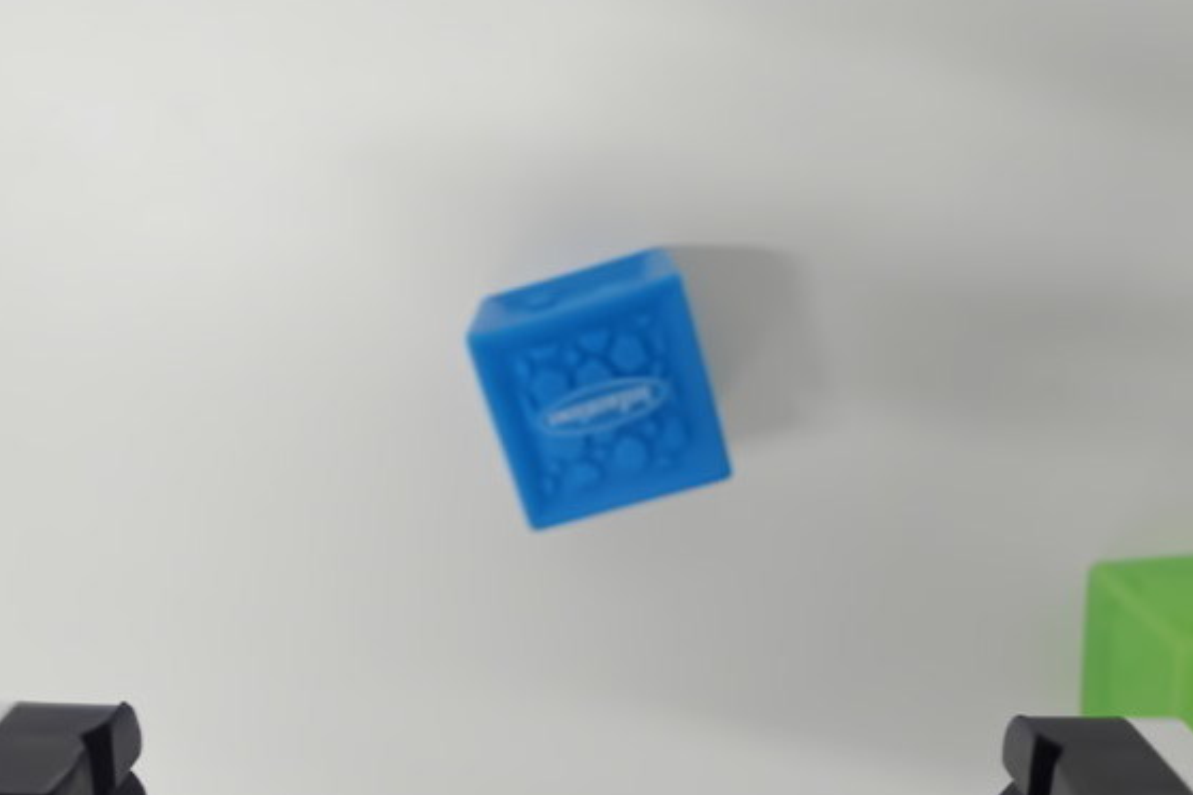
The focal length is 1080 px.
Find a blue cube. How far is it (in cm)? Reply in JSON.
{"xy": [589, 364], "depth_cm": 26.2}
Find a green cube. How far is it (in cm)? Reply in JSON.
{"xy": [1172, 622], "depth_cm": 29.9}
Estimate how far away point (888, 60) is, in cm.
28.9
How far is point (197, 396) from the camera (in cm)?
31.4
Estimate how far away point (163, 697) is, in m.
0.343
